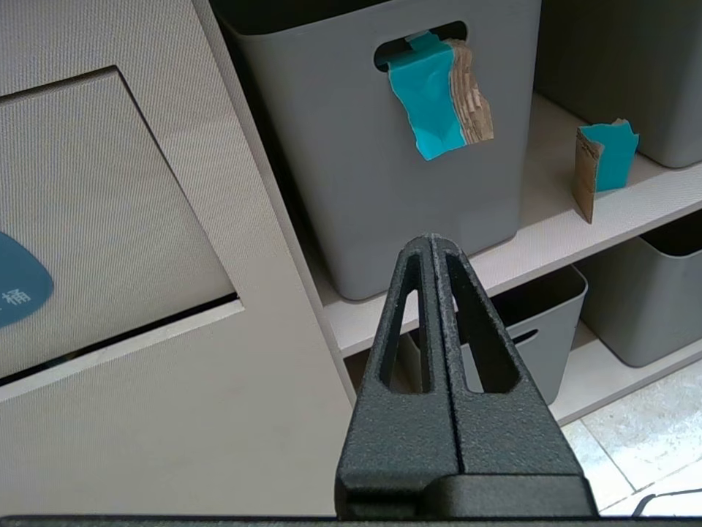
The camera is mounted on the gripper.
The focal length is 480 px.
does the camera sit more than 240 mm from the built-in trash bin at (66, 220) Yep.
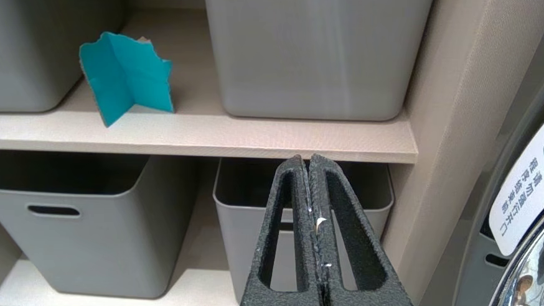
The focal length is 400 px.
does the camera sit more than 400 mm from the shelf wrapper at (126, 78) Yep.
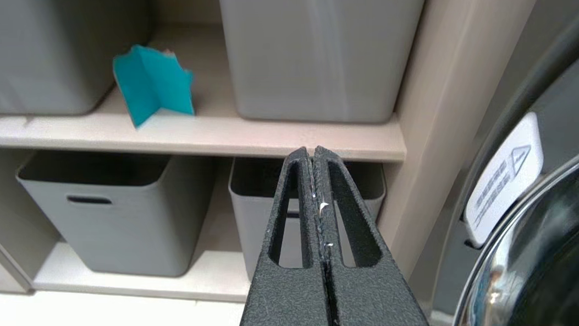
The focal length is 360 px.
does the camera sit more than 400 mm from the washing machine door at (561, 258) Nope.
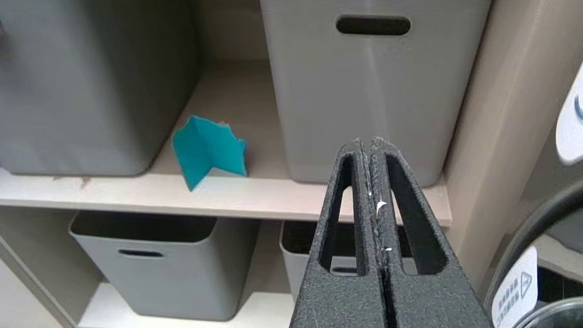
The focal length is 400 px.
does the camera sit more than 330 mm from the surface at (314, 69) Yep.
